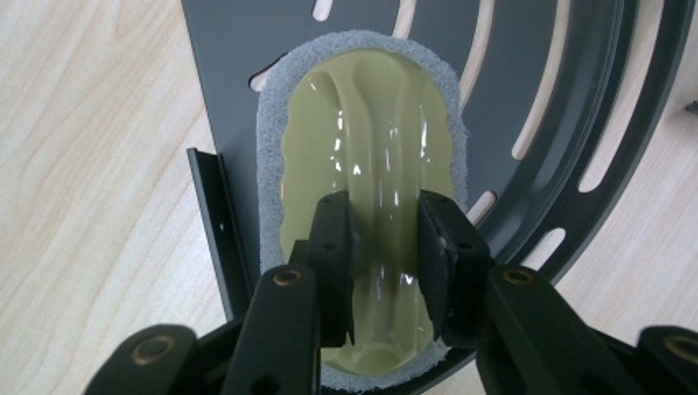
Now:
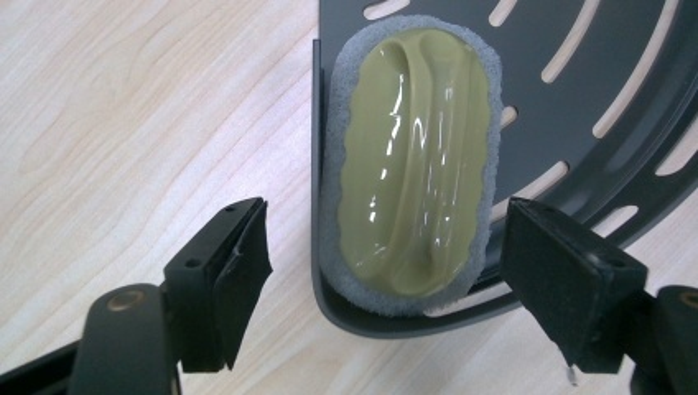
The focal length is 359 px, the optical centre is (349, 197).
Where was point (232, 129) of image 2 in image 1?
[143, 234]
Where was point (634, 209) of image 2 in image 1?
[563, 233]
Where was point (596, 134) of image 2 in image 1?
[516, 155]
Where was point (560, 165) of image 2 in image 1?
[487, 195]
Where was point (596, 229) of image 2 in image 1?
[529, 259]
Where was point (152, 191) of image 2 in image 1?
[74, 317]
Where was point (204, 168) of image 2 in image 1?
[124, 281]
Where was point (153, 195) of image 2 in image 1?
[76, 320]
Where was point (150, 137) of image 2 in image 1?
[57, 262]
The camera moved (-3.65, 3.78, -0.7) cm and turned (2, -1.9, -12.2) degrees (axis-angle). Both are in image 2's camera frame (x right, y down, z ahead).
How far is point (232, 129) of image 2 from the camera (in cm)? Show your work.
Same point in image 1: (143, 234)
Lens distortion: small
Corrected for the turn = (143, 234) rotated by (-2, 1.9, 12.2) degrees = (154, 203)
Parallax in x = 154 - 232 = -78 px
Pixels from centre = 154 - 349 = -195 px
Depth = (focal length * move right - pixels from centre * move ahead) / parallax = (359 * (-3.65) - (-195) * (-0.7)) / (-78) = (-1310.35 - 136.5) / (-78) = -1446.85 / (-78) = 18.5 cm
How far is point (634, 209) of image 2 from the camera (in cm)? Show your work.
Same point in image 1: (563, 233)
Lens distortion: small
Corrected for the turn = (563, 233) rotated by (-2, 1.9, 12.2) degrees = (567, 293)
Parallax in y = 293 - 209 = 84 px
Pixels from centre = 293 - 197 = 96 px
Depth = (focal length * move down - pixels from centre * move ahead) / parallax = (359 * 3.78 - 96 * (-0.7)) / 84 = (1357.02 - (-67.2)) / 84 = 1424.22 / 84 = 17.0 cm
